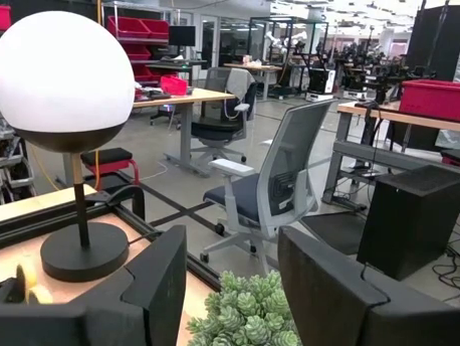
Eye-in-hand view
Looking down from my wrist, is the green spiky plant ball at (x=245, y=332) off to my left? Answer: no
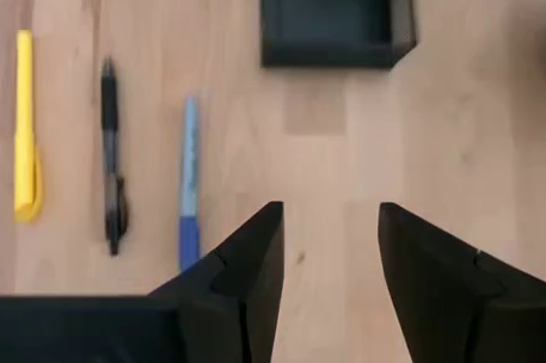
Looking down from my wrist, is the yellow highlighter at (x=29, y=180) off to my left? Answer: yes
